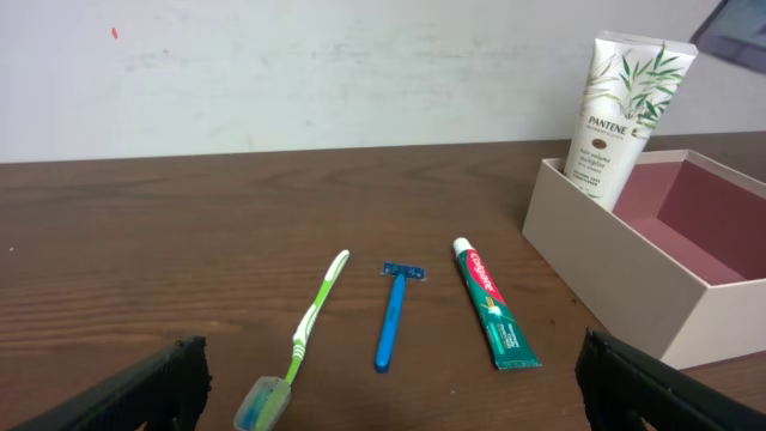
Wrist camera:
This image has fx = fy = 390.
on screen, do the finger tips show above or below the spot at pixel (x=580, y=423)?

above

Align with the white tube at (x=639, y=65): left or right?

right

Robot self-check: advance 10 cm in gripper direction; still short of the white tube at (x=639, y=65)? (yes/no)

yes

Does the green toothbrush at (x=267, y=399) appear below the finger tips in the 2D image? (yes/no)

yes

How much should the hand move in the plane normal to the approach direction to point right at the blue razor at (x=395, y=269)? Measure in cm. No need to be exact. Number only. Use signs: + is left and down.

[-1, 13]

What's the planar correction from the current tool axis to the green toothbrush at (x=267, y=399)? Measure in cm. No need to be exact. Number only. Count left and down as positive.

[8, 14]

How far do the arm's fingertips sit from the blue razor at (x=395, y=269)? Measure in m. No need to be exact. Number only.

0.27

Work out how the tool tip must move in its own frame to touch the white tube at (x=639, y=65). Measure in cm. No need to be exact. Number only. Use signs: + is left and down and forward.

[-19, -5, 24]

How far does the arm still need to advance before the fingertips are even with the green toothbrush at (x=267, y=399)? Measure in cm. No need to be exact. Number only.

10

